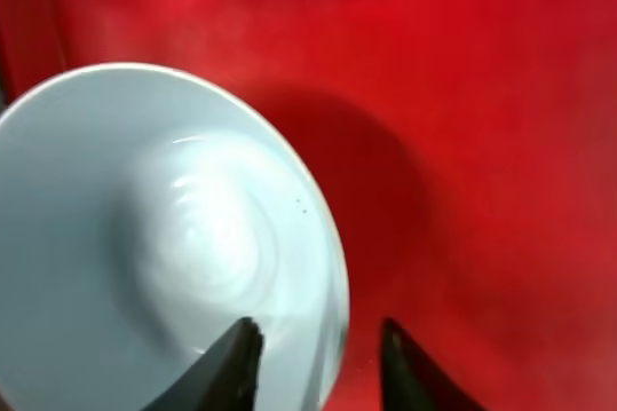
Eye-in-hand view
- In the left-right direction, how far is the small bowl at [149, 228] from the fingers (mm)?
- 67 mm left.
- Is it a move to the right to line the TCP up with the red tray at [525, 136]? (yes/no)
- Yes.
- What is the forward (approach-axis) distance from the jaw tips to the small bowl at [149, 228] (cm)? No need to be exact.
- ~6 cm.
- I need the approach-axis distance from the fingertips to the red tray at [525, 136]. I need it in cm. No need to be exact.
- ~5 cm.
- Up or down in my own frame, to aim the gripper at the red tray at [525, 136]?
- Up.
